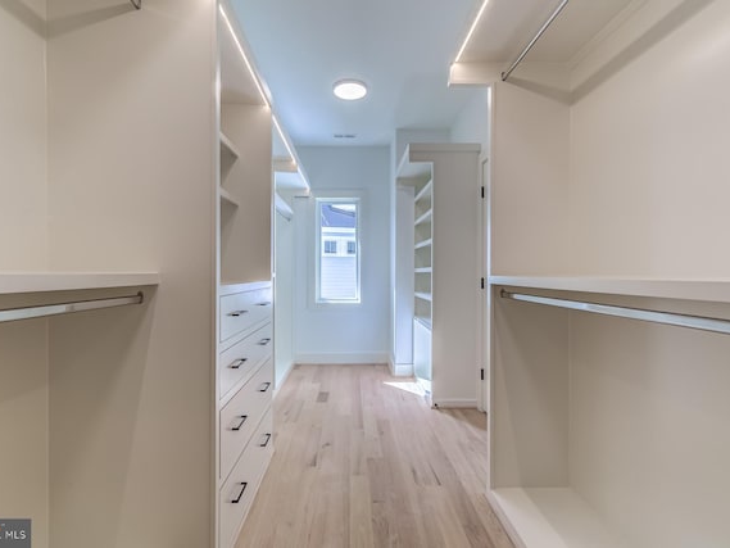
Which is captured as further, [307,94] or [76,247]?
[307,94]

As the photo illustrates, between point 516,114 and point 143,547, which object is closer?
point 143,547

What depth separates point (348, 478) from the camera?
1.99m

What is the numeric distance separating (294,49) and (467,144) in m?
1.49

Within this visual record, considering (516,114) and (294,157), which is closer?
(516,114)

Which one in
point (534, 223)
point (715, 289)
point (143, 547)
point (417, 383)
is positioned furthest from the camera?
point (417, 383)

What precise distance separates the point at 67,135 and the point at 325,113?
2659 mm

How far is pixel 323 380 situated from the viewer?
3.86 m

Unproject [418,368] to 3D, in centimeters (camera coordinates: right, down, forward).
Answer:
(55, 97, 382)

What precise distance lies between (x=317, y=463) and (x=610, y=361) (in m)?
1.59

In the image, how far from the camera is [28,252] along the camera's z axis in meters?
1.17

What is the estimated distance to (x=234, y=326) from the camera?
1.51 m

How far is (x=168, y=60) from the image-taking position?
4.15ft

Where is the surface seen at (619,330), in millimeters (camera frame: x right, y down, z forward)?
(990, 221, 1483)

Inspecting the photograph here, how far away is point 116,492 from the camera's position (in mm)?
1241

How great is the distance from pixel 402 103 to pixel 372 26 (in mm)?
1087

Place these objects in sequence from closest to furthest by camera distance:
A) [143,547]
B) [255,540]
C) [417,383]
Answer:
[143,547], [255,540], [417,383]

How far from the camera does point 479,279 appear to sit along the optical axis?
308 cm

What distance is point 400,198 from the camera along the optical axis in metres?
4.06

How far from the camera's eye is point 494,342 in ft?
5.80

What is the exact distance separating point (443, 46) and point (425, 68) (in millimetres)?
280

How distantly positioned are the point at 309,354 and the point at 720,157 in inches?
160

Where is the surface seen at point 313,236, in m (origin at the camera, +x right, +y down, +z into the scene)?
(-0.64, -0.46, 4.57)
